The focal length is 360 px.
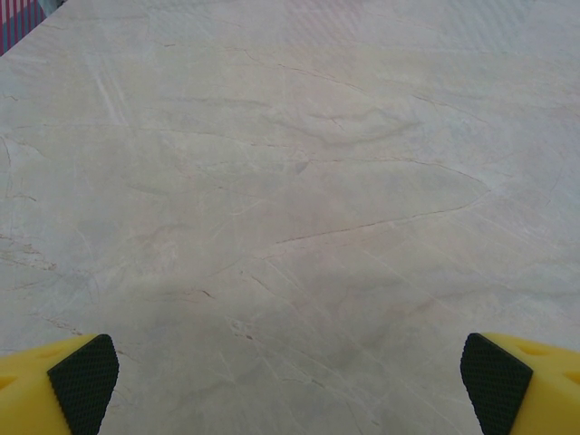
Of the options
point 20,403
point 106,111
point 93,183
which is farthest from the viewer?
point 106,111

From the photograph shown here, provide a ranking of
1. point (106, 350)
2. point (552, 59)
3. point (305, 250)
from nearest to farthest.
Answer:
point (106, 350), point (305, 250), point (552, 59)

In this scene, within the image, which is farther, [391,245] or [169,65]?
[169,65]

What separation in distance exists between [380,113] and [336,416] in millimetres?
179

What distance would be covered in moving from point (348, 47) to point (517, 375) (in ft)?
0.886

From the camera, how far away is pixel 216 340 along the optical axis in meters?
0.145

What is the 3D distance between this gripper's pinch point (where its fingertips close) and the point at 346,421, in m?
0.055

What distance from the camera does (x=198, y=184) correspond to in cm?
19.8

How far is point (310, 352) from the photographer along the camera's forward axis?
14.1 cm

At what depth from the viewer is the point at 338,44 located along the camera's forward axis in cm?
28.6

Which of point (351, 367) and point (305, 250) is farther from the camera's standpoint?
point (305, 250)

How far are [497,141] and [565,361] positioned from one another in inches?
6.90

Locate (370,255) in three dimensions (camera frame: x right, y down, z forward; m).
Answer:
(0.040, 0.017, 0.168)

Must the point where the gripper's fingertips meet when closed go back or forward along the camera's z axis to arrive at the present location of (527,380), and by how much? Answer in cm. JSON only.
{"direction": "back", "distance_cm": 2.4}

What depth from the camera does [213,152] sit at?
8.37 inches

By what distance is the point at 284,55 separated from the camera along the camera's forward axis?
27.7 centimetres

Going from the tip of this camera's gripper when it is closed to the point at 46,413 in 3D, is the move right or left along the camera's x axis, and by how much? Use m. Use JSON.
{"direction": "left", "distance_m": 0.047}

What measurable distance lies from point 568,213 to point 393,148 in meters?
0.095

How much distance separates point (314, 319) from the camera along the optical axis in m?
0.150

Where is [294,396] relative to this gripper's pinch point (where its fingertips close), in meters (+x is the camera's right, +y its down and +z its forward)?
(0.003, 0.031, 0.039)

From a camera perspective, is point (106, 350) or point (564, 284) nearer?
point (106, 350)

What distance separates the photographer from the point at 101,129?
229 millimetres

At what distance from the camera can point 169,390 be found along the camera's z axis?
13.4 cm

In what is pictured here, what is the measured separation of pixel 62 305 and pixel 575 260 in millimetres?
234

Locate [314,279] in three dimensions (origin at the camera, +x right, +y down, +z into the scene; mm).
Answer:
(13, 27, 161)

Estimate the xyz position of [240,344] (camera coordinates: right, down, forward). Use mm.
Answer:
(-18, 51, 144)

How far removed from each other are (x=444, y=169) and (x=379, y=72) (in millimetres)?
101
